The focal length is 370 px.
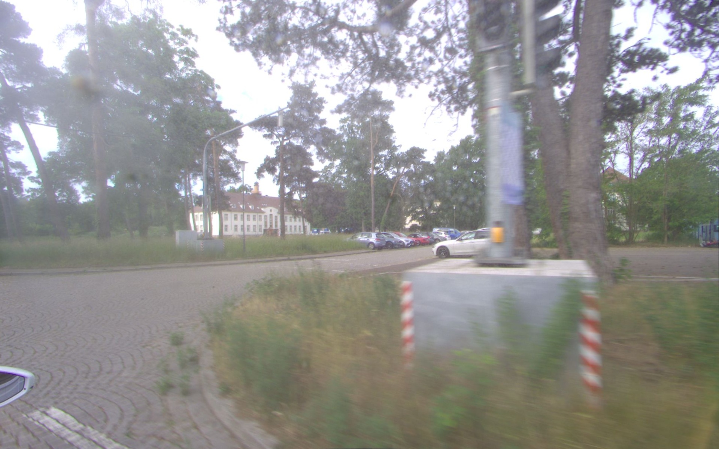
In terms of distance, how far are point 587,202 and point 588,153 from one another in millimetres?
866

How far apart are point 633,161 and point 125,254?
30.0 m

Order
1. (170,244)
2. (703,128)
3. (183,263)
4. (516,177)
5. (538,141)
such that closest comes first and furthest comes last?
(516,177), (538,141), (183,263), (170,244), (703,128)

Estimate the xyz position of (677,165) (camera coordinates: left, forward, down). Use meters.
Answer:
(-18.34, 21.20, -3.68)

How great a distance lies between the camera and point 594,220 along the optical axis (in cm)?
628

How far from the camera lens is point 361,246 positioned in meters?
29.9

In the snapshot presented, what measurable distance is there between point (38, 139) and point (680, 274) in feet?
110

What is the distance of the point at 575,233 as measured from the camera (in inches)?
250

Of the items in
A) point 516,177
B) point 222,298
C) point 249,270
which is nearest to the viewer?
point 516,177

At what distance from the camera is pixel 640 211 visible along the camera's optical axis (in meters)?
26.1

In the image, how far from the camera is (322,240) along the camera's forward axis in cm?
2643

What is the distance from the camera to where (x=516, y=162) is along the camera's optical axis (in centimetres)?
334

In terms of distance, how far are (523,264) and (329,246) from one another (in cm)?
2385

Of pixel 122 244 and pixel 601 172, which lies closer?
pixel 601 172

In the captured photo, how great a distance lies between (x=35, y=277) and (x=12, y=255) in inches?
246

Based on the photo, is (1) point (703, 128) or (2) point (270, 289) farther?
(1) point (703, 128)

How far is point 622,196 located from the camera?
72.2ft

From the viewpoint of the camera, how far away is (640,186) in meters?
26.8

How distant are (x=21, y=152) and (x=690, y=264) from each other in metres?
64.6

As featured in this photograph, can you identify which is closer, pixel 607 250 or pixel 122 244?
pixel 607 250

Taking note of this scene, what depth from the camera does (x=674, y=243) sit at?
2264cm

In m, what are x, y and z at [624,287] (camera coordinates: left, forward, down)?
(-4.14, 5.76, 0.84)

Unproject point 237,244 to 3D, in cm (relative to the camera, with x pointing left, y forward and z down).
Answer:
(798, 2389, 82)
